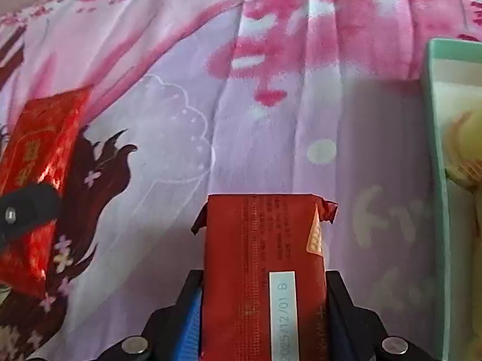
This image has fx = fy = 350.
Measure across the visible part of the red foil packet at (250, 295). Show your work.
Physical size: about 3.7 cm
Opposite edges: (203, 296), (326, 295)
Size in the image = sqrt((326 - 203)^2 + (296 - 295)^2) = 123 px
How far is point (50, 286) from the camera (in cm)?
16.1
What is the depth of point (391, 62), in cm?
18.2
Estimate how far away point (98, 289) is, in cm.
15.6
